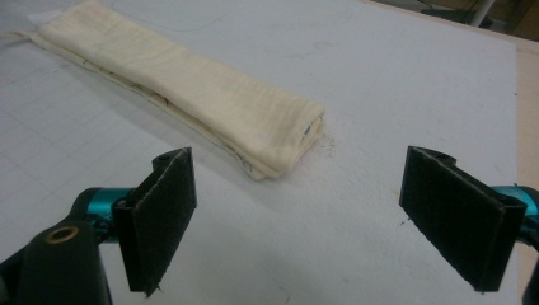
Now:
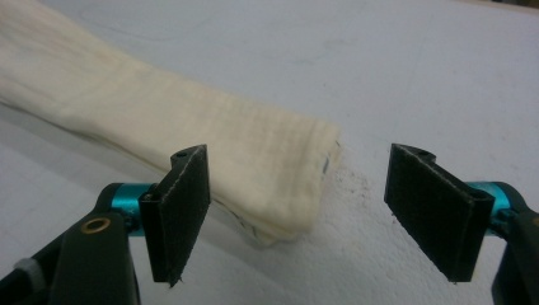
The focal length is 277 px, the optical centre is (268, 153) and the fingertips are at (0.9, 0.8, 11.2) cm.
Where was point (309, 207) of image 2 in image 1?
[290, 153]
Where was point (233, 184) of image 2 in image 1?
[241, 135]
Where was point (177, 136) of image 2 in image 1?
[206, 98]
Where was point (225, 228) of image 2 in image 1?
[231, 167]
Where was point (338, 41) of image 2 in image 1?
[325, 43]
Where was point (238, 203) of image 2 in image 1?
[241, 150]
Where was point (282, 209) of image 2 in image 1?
[272, 152]
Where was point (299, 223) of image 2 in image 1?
[282, 162]
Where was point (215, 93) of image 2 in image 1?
[237, 73]
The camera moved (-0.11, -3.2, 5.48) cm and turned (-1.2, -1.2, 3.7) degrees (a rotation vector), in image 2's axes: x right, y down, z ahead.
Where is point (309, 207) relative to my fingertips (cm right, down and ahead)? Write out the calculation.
Same point in image 1: (290, 153)
Lens distortion: small
Without the rotation = (290, 153) rotated by (1.2, 1.2, -3.7) degrees = (296, 146)
Shift in y = 146 − 207 = -61 px
Pixels from centre = 146 − 153 = -7 px
Depth = (focal length × move down − pixels from centre × move ahead) / shift = (277 × (-3.2) − (-7) × 5.48) / (-61) = (-886.4 − (-38.36)) / (-61) = -848.04 / (-61) = 13.9 cm
Right of the camera = (x − centre x) × depth / focal length = (309 − 268) × 13.9 / 277 = 2.1 cm
Down from the camera = (y − centre y) × depth / focal length = (207 − 153) × 13.9 / 277 = 2.7 cm
Offset = (right, down, depth) − fingertips = (2.1, 2.7, 13.9) − (0.9, 0.8, 11.2) = (1.2, 1.9, 2.7) cm
Would the fingertips close on that exact spot? no
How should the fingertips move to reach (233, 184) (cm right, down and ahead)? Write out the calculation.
Same point in image 1: (241, 135)
Lens distortion: small
Without the rotation = (241, 135) rotated by (1.2, 1.2, -3.7) degrees = (246, 131)
Shift in y = 131 − 184 = -53 px
Pixels from centre = 131 − 153 = -22 px
Depth = (focal length × move down − pixels from centre × move ahead) / shift = (277 × (-3.2) − (-22) × 5.48) / (-53) = (-886.4 − (-120.56)) / (-53) = -765.84 / (-53) = 14.4 cm
Right of the camera = (x − centre x) × depth / focal length = (233 − 268) × 14.4 / 277 = -1.8 cm
Down from the camera = (y − centre y) × depth / focal length = (184 − 153) × 14.4 / 277 = 1.6 cm
Offset = (right, down, depth) − fingertips = (-1.8, 1.6, 14.4) − (0.9, 0.8, 11.2) = (-2.7, 0.8, 3.2) cm
Would the fingertips close on that exact spot? no
